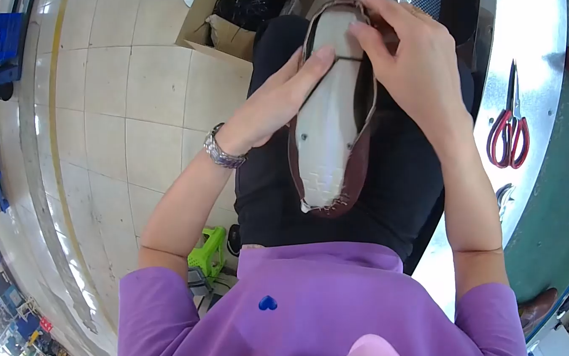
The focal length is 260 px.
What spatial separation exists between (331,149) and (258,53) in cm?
21.9

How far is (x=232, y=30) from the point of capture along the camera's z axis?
0.76m

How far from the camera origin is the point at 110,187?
1.39 meters

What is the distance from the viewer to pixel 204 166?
0.27 metres

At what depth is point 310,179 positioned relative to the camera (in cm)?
28.2

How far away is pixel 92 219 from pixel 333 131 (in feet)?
6.63

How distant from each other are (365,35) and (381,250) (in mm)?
321

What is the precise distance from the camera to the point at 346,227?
421 millimetres

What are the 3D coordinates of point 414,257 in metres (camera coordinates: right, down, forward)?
(0.259, 0.162, 0.457)

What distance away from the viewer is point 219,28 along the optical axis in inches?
30.44

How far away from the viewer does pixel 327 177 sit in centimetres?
27.6

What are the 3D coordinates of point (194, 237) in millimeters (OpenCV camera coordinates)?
(-118, 78, 320)

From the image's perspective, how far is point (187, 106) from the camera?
1.16 m

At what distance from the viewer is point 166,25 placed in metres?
1.03

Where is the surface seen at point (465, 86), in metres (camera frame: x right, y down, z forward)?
(0.301, -0.154, 0.336)
